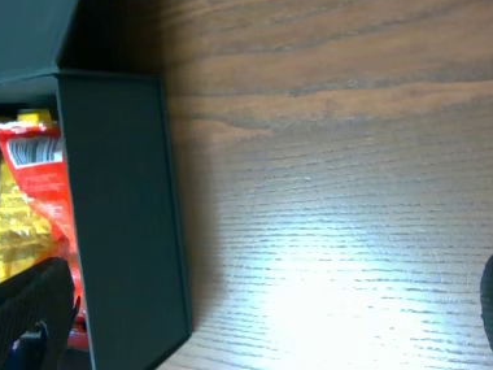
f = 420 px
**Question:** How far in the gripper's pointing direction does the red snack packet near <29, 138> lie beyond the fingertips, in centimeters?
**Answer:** 17.5

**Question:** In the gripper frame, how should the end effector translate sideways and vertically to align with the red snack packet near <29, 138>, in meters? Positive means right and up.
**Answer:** -0.159, -0.045

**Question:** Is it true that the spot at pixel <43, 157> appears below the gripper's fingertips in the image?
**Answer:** no

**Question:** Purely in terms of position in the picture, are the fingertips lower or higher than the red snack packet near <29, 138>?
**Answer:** lower

